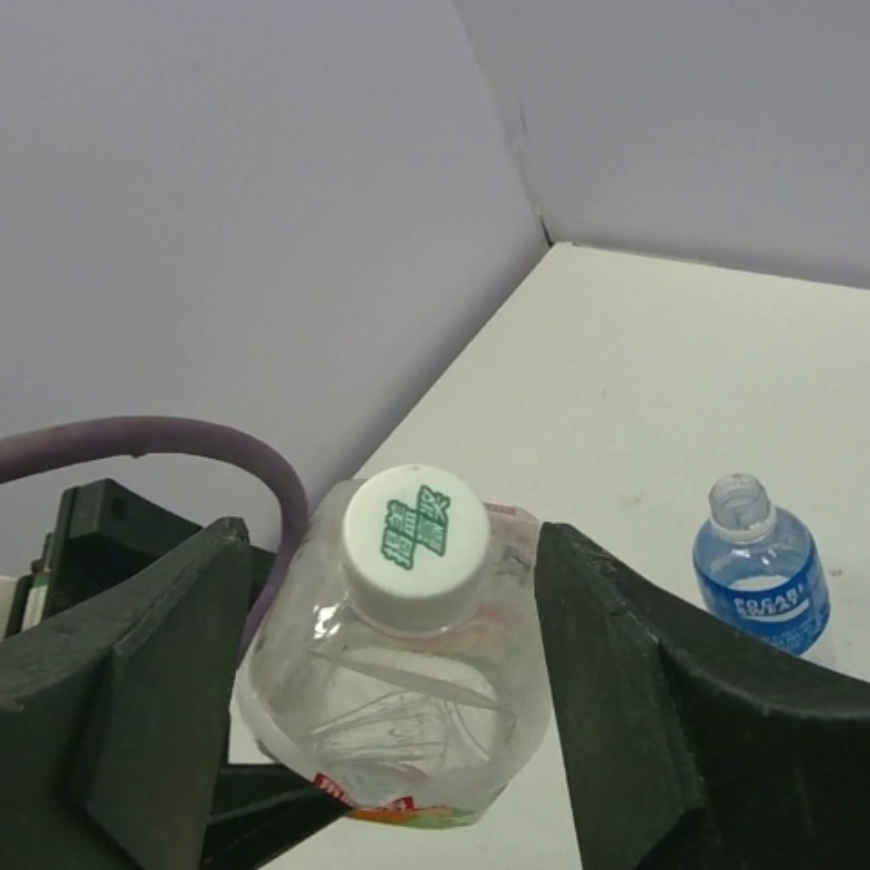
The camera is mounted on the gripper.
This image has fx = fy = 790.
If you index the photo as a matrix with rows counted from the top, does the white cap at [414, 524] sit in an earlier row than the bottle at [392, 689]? Yes.
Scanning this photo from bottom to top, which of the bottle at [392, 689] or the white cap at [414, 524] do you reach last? The white cap.
